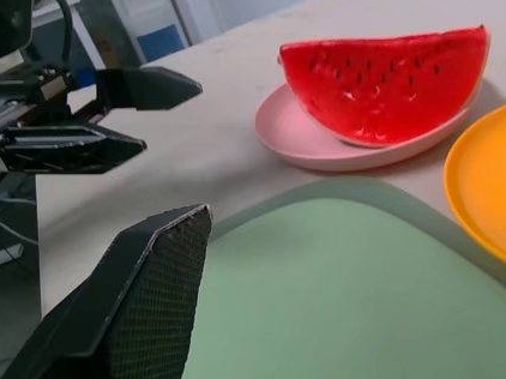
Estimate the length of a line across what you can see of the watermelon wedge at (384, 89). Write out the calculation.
Actual span ≈ 13.3 cm
Edges: (296, 98), (479, 81)
Span in the image = √((479 - 296)² + (98 - 81)²) = 184 px
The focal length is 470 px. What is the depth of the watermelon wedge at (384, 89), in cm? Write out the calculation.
Distance from the camera = focal length × actual span / span in the image = 470 × 13.3 / 184 = 34.0 cm
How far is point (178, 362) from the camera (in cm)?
8.0
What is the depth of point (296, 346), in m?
0.235
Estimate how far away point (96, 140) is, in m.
0.251
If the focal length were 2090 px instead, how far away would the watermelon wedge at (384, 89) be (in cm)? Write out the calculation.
Distance from the camera = focal length × actual span / span in the image = 2090 × 13.3 / 184 = 151.1 cm
